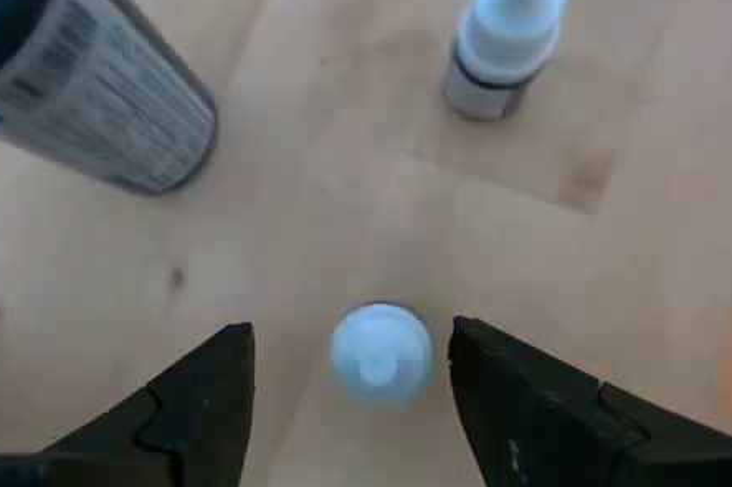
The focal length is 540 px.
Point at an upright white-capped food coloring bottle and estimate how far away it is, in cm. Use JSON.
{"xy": [382, 352], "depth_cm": 8.7}
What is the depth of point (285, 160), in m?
0.133
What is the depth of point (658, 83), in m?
0.121
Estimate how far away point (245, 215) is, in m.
0.133
